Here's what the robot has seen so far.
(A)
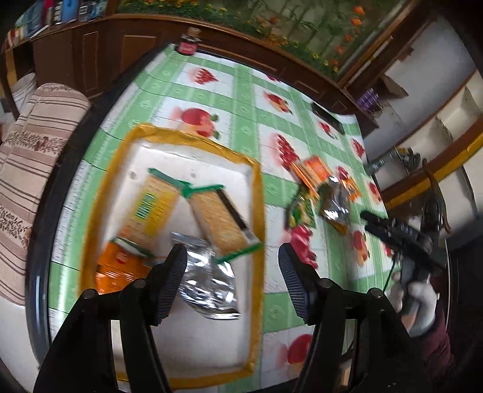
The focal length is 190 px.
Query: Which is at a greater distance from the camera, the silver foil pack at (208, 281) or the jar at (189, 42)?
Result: The jar
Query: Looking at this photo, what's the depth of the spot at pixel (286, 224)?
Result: About 0.289 meters
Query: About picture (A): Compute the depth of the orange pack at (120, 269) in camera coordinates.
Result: About 0.157 meters
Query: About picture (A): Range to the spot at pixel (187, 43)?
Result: About 0.383 meters
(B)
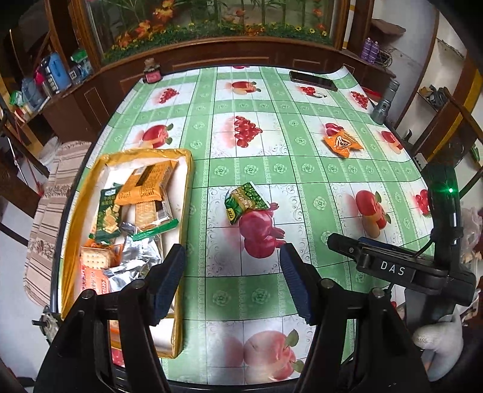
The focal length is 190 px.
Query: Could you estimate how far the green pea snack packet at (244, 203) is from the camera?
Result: About 0.245 meters
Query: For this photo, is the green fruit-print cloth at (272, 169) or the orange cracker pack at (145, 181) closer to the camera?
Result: The orange cracker pack
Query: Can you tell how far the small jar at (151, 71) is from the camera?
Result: About 0.464 meters
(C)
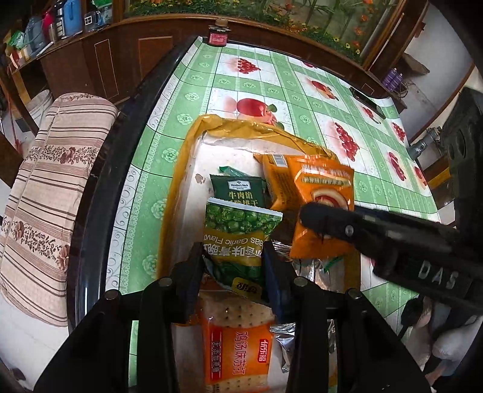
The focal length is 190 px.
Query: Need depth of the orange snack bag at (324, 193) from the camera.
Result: About 0.125 meters
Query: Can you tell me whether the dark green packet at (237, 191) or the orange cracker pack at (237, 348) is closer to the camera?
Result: The orange cracker pack
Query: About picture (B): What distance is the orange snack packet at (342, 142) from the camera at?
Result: About 0.315 meters
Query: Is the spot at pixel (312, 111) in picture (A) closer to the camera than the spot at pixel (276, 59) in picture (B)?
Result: Yes
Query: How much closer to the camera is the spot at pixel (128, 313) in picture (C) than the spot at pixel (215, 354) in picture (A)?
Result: 0.102 meters
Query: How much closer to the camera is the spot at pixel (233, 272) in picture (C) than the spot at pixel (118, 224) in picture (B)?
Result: 0.122 meters
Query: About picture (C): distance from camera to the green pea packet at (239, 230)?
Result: About 0.116 meters
